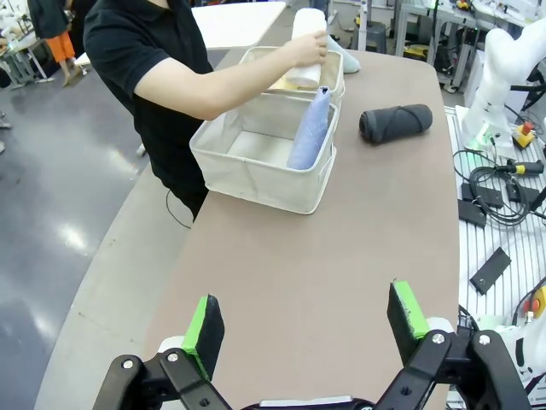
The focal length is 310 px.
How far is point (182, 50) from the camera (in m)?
0.653
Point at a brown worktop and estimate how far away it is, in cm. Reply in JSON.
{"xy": [282, 256], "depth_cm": 62.7}
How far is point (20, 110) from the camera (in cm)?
312.5
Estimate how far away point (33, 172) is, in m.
2.308
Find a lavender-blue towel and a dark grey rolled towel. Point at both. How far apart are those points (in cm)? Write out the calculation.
Lavender-blue towel: pixel (309, 130), depth: about 63.1 cm
Dark grey rolled towel: pixel (394, 121), depth: about 72.4 cm
Offset across the image: about 24.0 cm
Depth offset = 72.4 - 63.1 = 9.3 cm
Total distance = sqrt(offset across the image^2 + depth offset^2) = sqrt(24.0^2 + 9.3^2) = 25.7 cm
